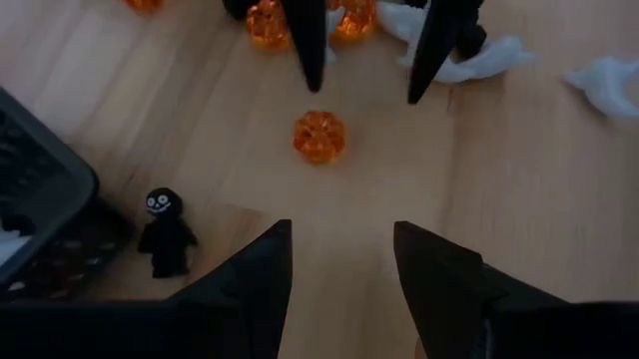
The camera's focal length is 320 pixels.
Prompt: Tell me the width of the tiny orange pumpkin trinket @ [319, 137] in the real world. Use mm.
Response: 23 mm

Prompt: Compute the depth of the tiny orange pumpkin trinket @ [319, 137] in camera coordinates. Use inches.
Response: 5.5 in

